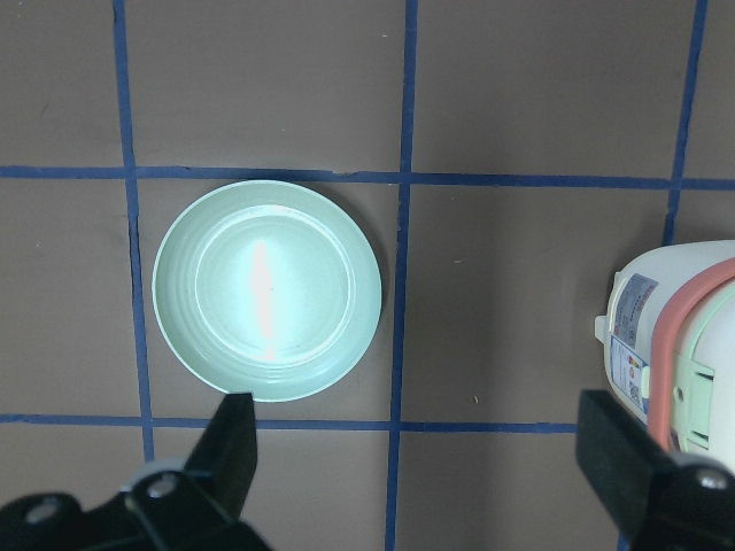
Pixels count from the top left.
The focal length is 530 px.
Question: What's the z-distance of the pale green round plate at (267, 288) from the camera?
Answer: 0.483 meters

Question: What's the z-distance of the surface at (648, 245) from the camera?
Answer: 0.483 meters

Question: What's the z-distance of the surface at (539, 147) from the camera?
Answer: 0.471 meters

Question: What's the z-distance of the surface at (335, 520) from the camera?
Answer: 0.517 meters

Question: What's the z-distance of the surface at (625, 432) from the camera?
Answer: 0.126 meters

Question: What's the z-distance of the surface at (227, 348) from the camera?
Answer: 0.490 meters

